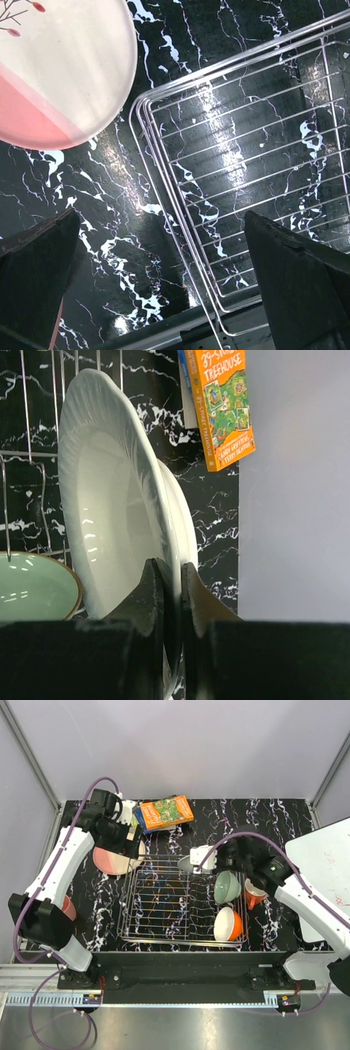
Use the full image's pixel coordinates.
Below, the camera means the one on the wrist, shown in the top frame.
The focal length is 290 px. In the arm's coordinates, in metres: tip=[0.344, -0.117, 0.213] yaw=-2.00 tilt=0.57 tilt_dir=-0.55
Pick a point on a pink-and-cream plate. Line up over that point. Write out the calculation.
Pink-and-cream plate: at (35, 65)
Where the gripper would land: (151, 145)
Error right in the image ≈ -0.123 m
Error up in the image ≈ 0.086 m
Image right, in the arm's axes = (cos(yaw), sin(yaw)) = (cos(-2.00), sin(-2.00)) = (-0.416, -0.909)
Image up, in the arm's axes = (-sin(yaw), cos(yaw)) = (0.909, -0.416)
Move = error right · image right + error up · image up = -0.123 · (-0.416, -0.909) + 0.086 · (0.909, -0.416) = (0.129, 0.076) m
New position = tip + move = (0.344, -0.117) + (0.129, 0.076) = (0.473, -0.041) m
Length of the move = √(0.129² + 0.076²) = 0.150 m
Lined up already (within 0.02 m)? 0.150 ≥ 0.02, so no
